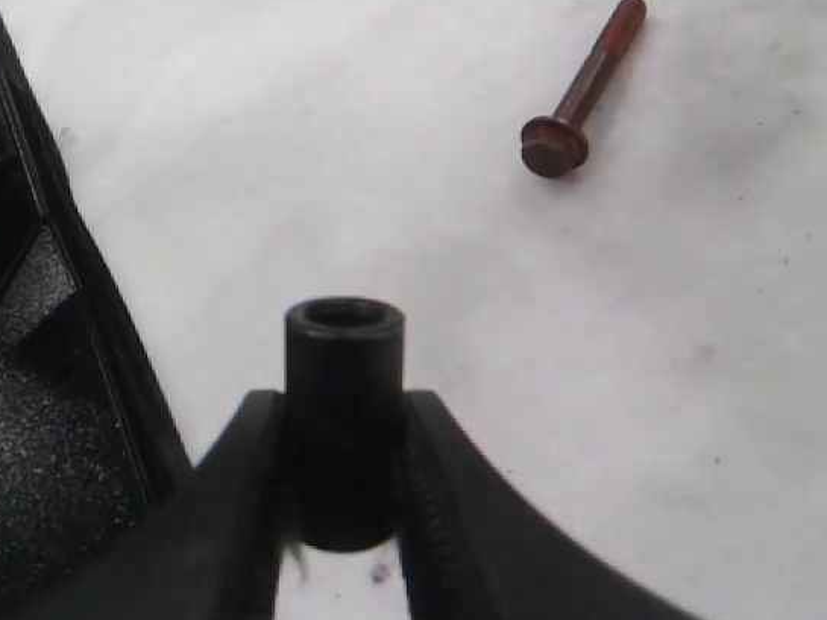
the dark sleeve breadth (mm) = 17
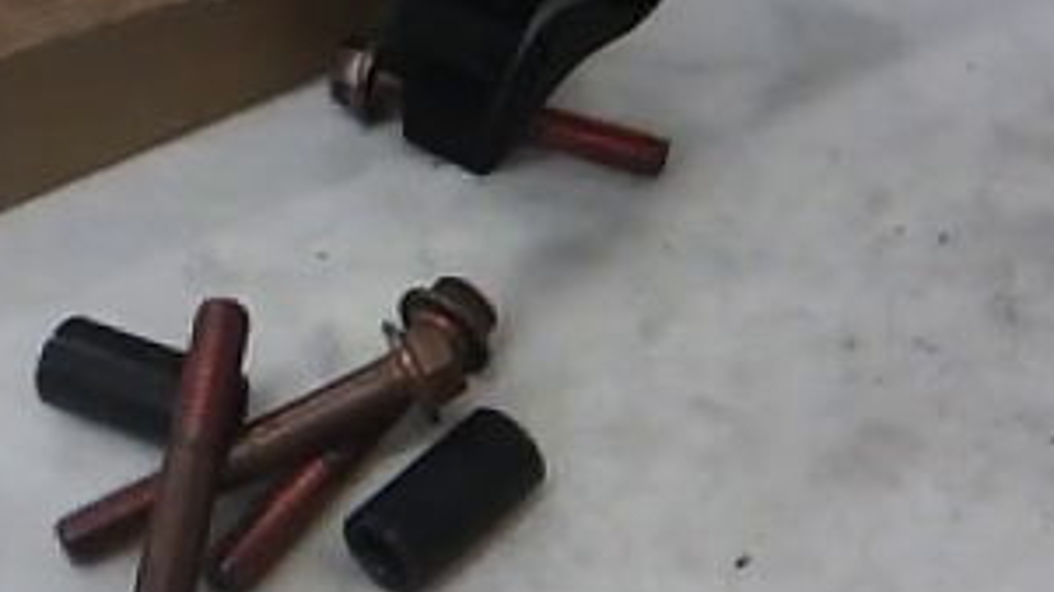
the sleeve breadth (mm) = 18
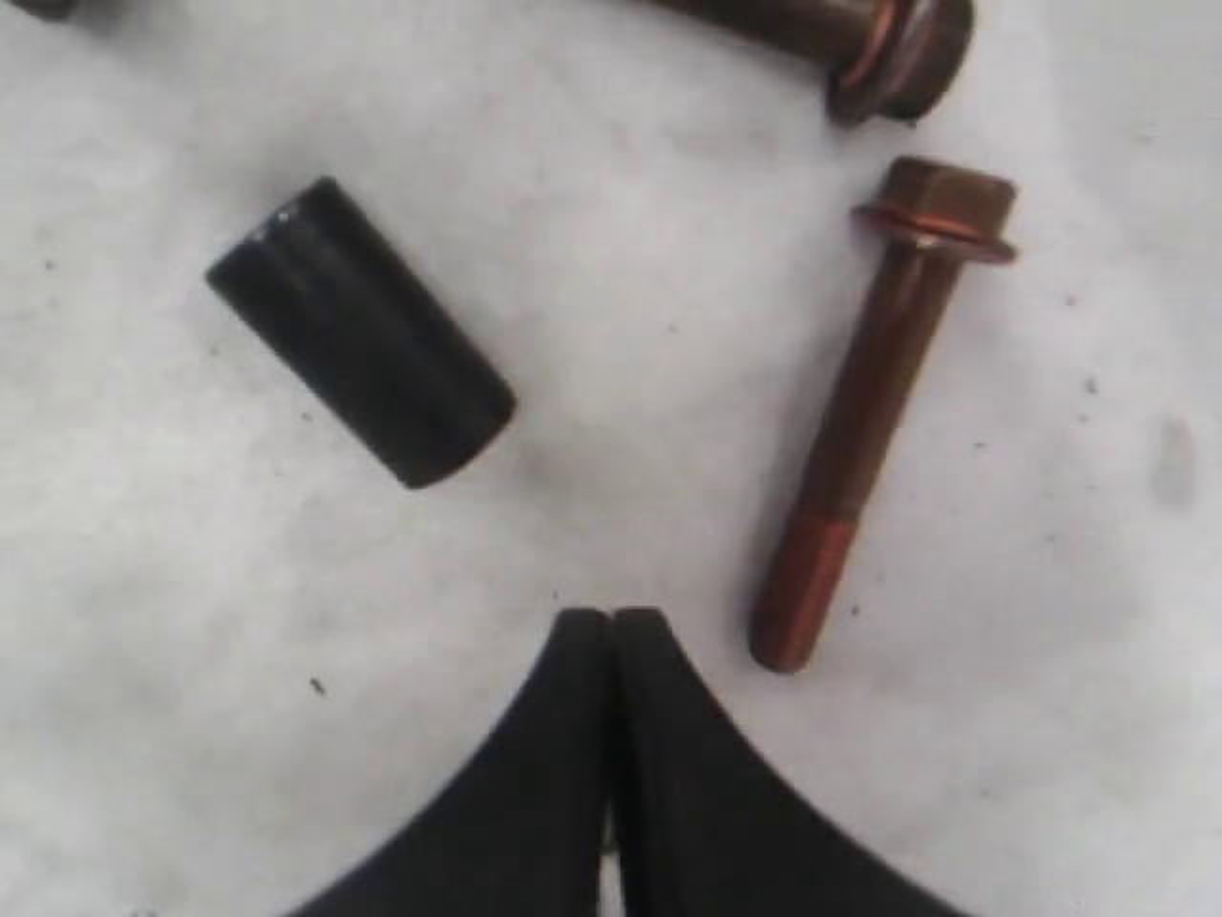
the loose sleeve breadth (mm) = 18
